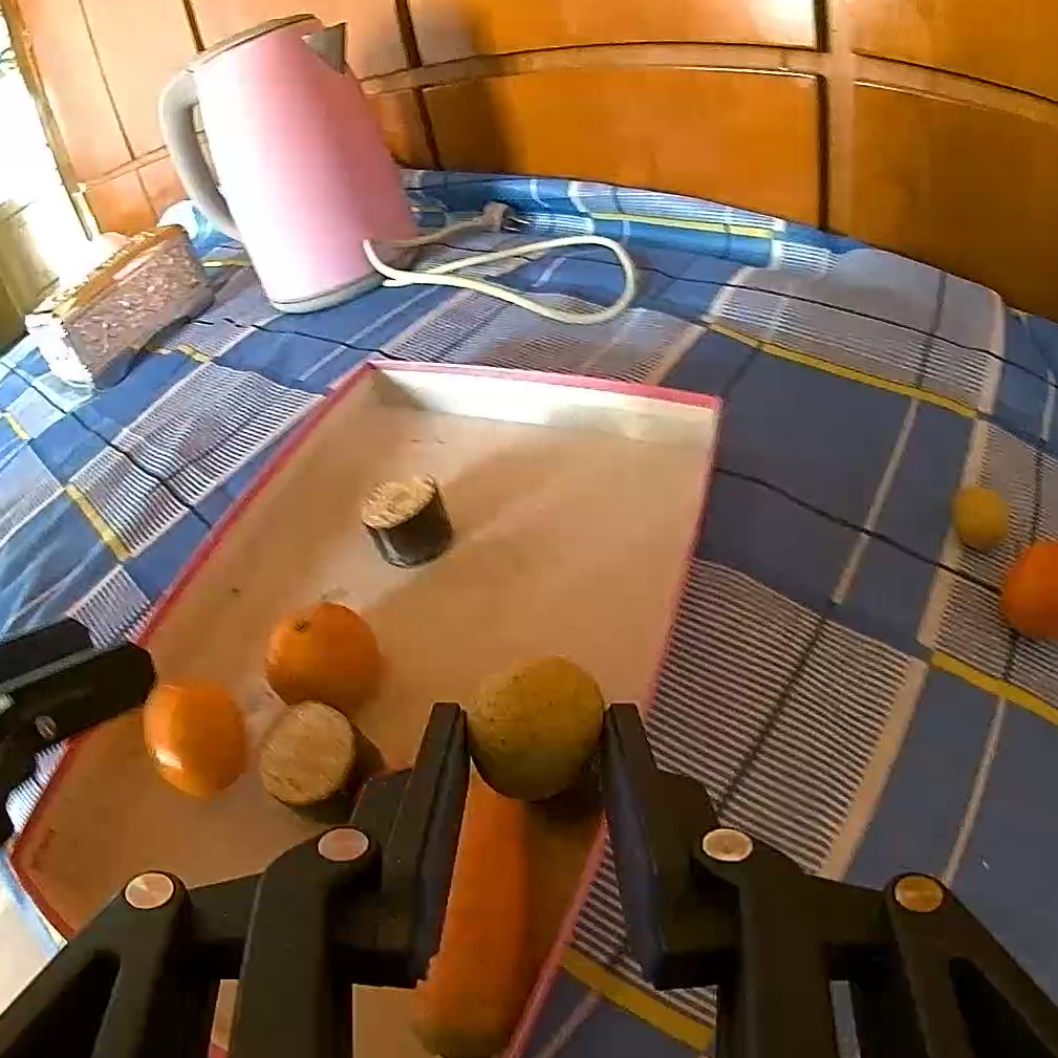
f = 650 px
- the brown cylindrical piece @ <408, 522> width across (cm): 3.2
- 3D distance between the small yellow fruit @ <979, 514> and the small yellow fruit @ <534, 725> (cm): 22.5
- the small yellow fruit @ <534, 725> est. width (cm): 2.4
